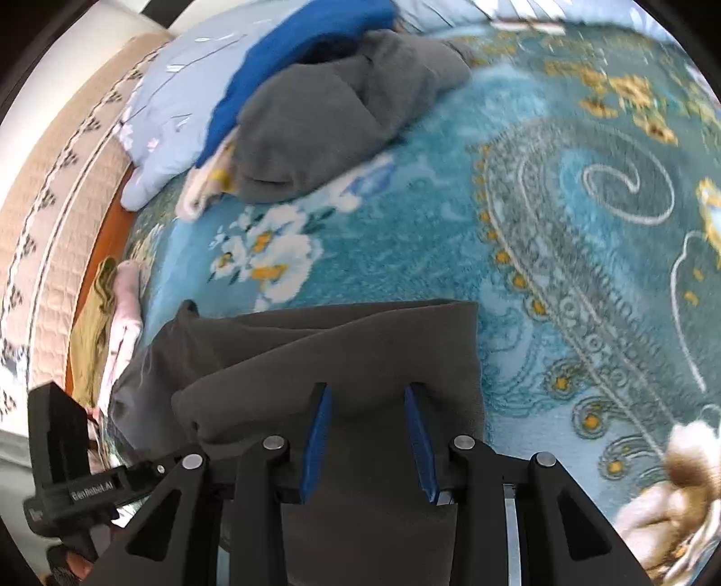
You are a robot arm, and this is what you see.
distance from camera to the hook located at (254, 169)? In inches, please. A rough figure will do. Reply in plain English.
I can't answer that: there isn't a hook in the photo.
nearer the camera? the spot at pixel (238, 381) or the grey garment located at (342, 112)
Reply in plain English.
Closer: the spot at pixel (238, 381)
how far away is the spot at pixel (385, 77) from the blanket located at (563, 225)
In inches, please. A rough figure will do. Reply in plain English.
The distance is about 6 inches.
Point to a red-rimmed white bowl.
There isn't a red-rimmed white bowl in this view.
